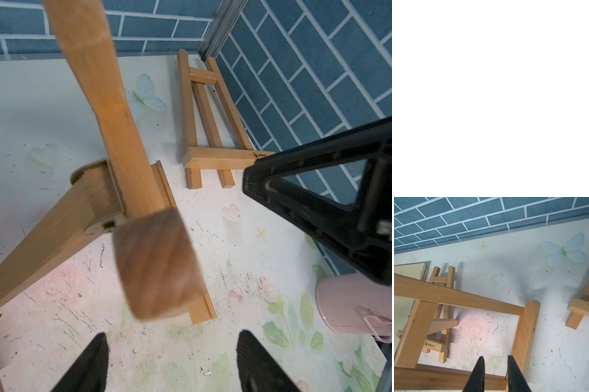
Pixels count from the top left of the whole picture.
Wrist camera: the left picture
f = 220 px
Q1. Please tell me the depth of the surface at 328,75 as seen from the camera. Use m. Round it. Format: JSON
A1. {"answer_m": 0.44}

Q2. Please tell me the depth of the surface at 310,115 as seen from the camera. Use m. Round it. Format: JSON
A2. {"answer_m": 0.48}

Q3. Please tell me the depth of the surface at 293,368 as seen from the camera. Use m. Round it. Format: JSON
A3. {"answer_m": 0.34}

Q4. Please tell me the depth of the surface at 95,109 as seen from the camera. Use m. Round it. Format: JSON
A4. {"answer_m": 0.07}

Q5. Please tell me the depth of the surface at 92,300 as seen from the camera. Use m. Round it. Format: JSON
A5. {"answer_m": 0.23}

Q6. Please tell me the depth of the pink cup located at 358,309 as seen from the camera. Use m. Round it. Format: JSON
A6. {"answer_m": 0.37}

